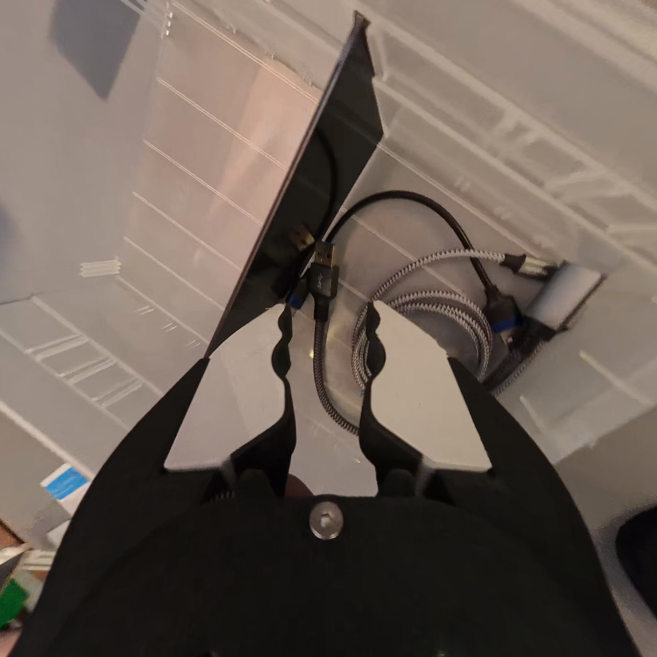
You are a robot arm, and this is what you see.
Q: The grey USB plug at [321, 273] is how far from the dark divider at [320, 178]? No need to be exact. Answer in a sentence.
A: The 3D distance between the dark divider at [320, 178] and the grey USB plug at [321, 273] comes to 61 mm.
Q: Estimate the camera's range to the grey USB plug at [321, 273]. No need to be exact. Answer in a sentence.
A: Seen from the camera, the grey USB plug at [321, 273] lies at a depth of 160 mm.
Q: The white hub at [561, 298] and the spot at [334, 171]: distance? No need to be exact. Answer in a sentence.
A: The straight-line distance between the white hub at [561, 298] and the spot at [334, 171] is 118 mm.
Q: What's the depth to the white hub at [561, 298]? No need to be exact. Answer in a sentence.
A: The z-distance from the camera to the white hub at [561, 298] is 127 mm.
Q: Which is farther away in this picture, the spot at [131, 588] or the spot at [383, 179]? Answer in a sentence.
A: Comparing the spot at [131, 588] with the spot at [383, 179], the object at greater depth is the spot at [383, 179].
Q: Can you estimate how far the spot at [383, 179] is from the spot at [322, 305]? No need to be exact. Answer in a sentence.
A: The Euclidean distance from the spot at [322, 305] to the spot at [383, 179] measures 76 mm.
Q: Which is the far one, the spot at [40, 308] or the dark divider at [320, 178]? Answer in a sentence.
A: Checking the spot at [40, 308] against the dark divider at [320, 178], the farther from the camera turns out to be the spot at [40, 308].
